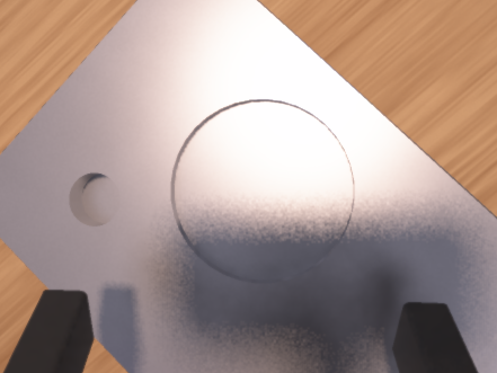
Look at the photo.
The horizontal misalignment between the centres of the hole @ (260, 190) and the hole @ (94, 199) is 1.8 inches.
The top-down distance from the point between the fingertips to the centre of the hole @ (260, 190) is 1.1 inches.
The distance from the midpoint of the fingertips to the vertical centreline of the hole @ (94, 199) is 2.0 inches.
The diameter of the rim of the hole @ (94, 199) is 0.6 inches.
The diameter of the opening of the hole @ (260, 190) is 1.9 inches.
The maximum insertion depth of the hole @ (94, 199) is 0.3 inches.
